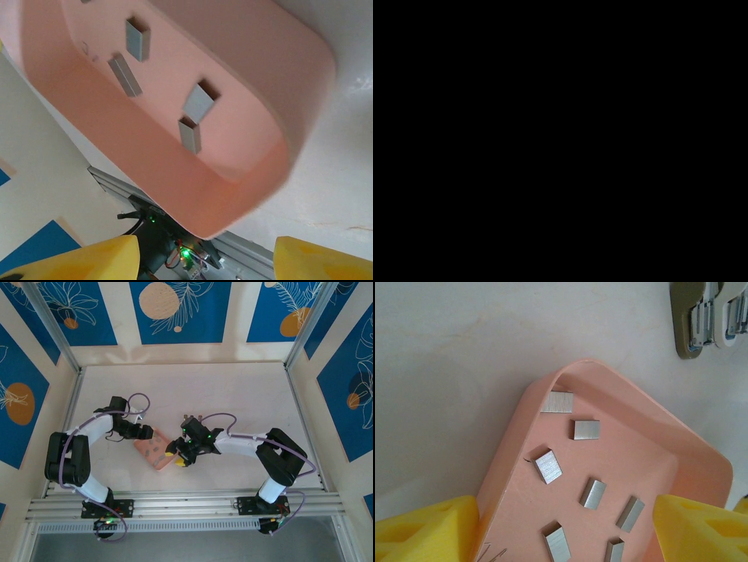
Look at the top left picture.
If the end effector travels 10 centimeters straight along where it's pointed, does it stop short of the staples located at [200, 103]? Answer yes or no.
no
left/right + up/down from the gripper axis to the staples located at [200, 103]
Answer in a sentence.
Translate 0.4 centimeters left and 3.5 centimeters up.
